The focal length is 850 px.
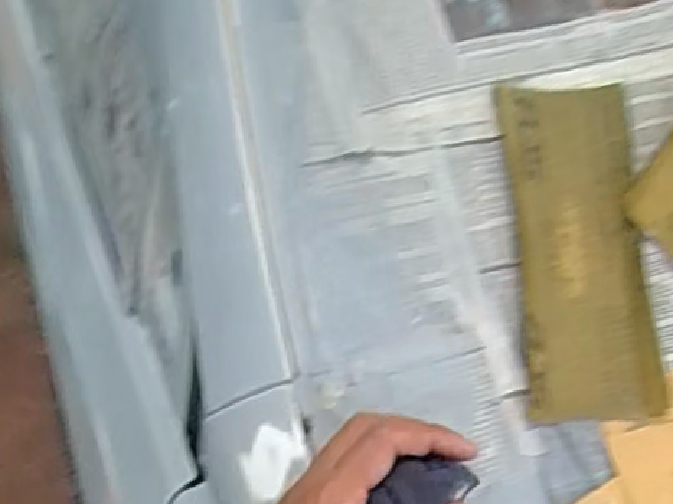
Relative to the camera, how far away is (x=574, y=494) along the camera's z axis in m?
0.502

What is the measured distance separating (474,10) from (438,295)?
204 millimetres

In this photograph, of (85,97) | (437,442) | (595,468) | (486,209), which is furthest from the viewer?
(85,97)

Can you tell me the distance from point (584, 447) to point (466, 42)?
28.3 centimetres

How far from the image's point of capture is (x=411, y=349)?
0.529 meters

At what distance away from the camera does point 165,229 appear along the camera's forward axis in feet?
2.246

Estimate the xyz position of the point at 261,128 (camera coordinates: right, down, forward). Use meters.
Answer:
(-0.048, -0.080, 0.576)

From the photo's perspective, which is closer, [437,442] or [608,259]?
[437,442]

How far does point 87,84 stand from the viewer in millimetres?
835

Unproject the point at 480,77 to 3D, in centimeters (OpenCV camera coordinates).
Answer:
(9.9, -11.9, 59.0)

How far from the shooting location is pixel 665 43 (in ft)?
1.977

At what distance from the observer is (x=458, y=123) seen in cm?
57.9

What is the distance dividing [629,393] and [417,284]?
5.93 inches

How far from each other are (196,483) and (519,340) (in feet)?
0.826

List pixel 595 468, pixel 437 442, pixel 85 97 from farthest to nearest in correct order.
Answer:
1. pixel 85 97
2. pixel 595 468
3. pixel 437 442

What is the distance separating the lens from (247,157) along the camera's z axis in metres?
0.567

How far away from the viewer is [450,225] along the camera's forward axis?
553 mm

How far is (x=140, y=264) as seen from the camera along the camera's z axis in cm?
71.1

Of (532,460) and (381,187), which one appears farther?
(381,187)

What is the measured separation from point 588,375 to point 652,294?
71 millimetres

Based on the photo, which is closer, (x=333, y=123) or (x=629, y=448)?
(x=629, y=448)

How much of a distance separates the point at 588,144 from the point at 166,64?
297 mm

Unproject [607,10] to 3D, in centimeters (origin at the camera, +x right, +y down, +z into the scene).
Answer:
(19.2, -17.0, 60.6)
